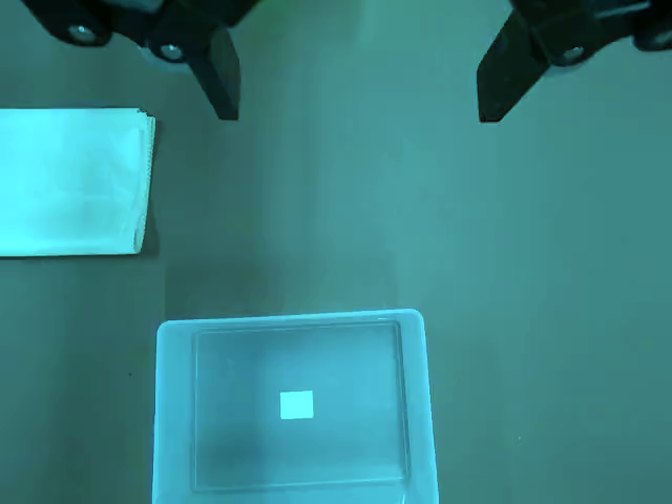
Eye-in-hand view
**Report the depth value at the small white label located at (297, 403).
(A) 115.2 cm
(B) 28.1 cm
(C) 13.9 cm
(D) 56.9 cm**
D

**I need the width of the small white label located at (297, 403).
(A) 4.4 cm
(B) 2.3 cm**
A

